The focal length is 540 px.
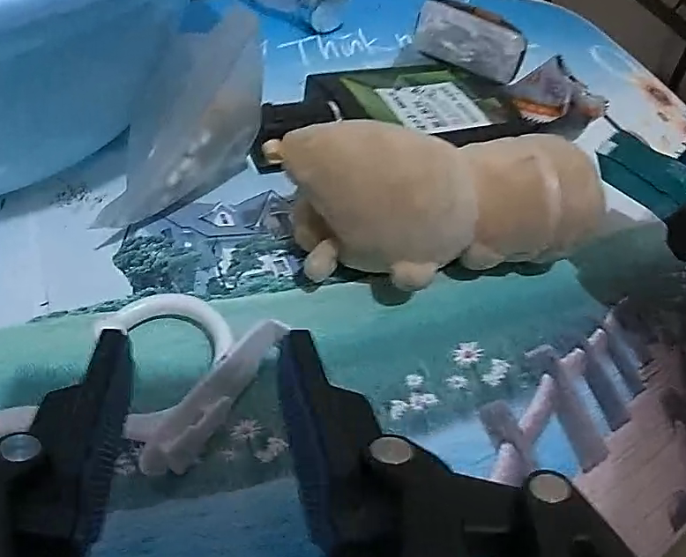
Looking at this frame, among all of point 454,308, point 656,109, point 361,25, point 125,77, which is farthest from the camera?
point 656,109

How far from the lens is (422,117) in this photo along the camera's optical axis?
0.692ft

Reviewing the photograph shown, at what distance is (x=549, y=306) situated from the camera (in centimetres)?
19.5

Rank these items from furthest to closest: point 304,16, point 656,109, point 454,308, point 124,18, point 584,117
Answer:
point 656,109, point 304,16, point 584,117, point 454,308, point 124,18

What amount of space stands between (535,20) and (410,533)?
41.0cm

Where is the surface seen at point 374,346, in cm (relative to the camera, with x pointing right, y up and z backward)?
(1.0, -2.1, -16.9)

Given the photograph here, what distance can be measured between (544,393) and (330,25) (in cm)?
22.5

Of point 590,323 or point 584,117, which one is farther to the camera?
point 584,117

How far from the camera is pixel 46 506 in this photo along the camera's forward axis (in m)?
0.066

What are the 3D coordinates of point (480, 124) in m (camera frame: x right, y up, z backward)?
(0.060, 0.061, -0.215)

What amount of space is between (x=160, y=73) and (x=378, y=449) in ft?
0.499

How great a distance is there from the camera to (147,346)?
15.2 centimetres

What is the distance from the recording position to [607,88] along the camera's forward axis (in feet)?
1.080

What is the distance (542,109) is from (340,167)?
0.430ft

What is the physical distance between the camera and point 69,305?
0.503ft

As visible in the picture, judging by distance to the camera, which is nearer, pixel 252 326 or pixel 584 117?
pixel 252 326

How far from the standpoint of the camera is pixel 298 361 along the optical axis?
0.107 m

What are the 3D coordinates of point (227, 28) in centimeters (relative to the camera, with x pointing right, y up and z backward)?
(-3.2, 7.4, -14.6)

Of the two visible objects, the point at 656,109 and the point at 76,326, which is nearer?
the point at 76,326

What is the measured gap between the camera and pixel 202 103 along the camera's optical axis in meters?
0.157

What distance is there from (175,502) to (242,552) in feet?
0.071

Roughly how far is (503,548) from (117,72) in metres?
0.166

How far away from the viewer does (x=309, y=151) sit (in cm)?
14.5
